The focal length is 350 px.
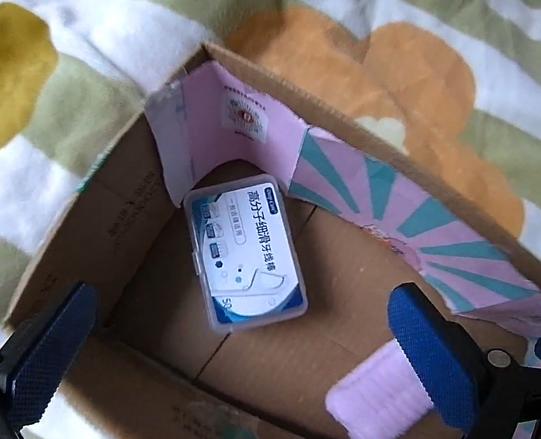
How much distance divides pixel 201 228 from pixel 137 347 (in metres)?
0.097

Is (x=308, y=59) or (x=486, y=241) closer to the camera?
(x=486, y=241)

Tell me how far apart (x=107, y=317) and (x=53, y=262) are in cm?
8.6

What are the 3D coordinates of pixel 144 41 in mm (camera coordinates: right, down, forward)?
(-88, -125, 211)

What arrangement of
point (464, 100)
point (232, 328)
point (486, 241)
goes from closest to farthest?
1. point (486, 241)
2. point (232, 328)
3. point (464, 100)

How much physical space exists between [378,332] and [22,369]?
21.9 cm

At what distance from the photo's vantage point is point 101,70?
0.677 feet

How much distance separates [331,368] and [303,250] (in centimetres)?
8.5

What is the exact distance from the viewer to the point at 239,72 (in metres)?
0.156

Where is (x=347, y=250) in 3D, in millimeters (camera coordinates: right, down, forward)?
(53, 22, 236)

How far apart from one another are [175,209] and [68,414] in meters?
0.181

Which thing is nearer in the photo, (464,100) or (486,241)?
(486,241)

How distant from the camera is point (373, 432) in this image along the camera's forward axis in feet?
0.632

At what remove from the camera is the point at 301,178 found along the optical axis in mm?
207

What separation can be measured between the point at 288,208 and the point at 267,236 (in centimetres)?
3.7

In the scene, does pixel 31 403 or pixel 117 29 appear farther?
pixel 117 29

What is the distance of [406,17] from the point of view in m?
0.267

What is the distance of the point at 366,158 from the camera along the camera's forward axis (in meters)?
0.158

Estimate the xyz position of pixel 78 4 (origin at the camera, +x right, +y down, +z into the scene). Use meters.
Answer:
(-0.147, -0.165, 0.202)

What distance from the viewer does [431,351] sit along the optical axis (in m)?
0.085

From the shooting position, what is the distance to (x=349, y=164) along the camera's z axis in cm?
16.9

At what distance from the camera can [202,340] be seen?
0.725ft

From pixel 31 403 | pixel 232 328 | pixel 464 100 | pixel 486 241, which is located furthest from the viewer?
pixel 464 100
